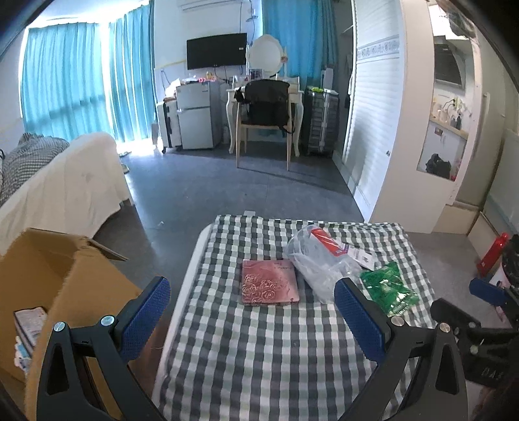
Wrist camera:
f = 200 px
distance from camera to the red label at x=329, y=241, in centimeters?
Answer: 22.9 cm.
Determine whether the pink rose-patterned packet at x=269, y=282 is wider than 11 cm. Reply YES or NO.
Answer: NO.
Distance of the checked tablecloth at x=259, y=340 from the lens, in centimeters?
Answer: 19.1 cm.
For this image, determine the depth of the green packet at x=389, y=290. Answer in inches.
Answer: 8.4 in.
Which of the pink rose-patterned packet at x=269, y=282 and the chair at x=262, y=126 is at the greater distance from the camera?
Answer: The chair.
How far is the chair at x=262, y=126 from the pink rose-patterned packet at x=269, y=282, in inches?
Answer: 58.3 in.
